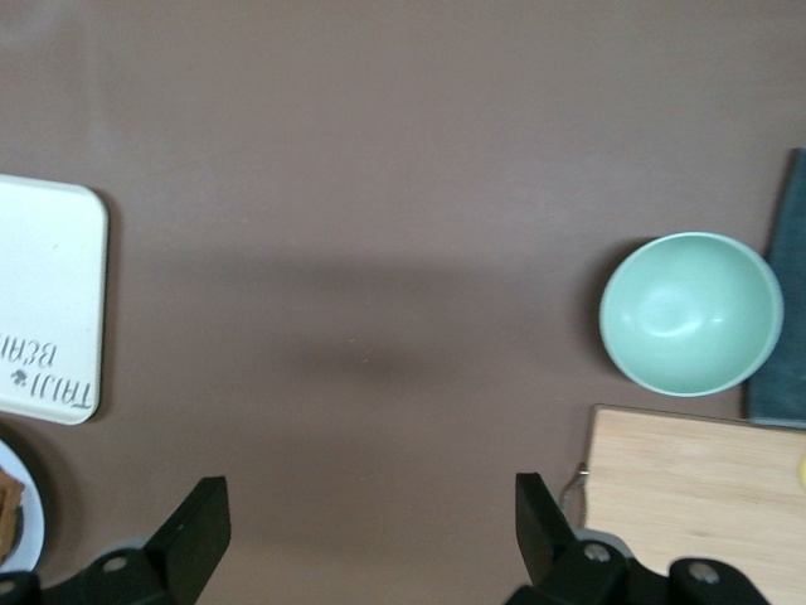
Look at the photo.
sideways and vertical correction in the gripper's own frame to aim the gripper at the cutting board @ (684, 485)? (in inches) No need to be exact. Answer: You'd move 11 inches right and 5 inches down.
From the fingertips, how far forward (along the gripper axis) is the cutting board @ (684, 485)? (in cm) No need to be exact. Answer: Roughly 26 centimeters.
